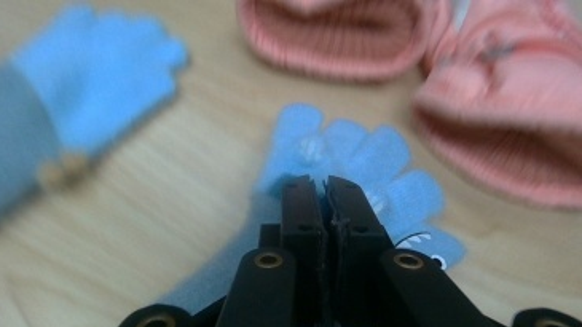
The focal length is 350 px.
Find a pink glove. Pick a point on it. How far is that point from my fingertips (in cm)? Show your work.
Where the fingertips would meet: at (310, 211), depth ≈ 11.2 cm
Pink glove: at (332, 39), depth ≈ 17.8 cm
Ahead = object depth − fingertip depth = 17.8 − 11.2 = 6.6 cm
Right of the fingertips ≈ 1.6 cm
Down from the fingertips ≈ -8.5 cm
Distance = √(ahead² + right² + down²) = √(6.6² + 1.6² + (-8.5)²) = 10.9 cm
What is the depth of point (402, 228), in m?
0.111
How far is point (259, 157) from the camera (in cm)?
16.1
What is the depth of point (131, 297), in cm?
12.1
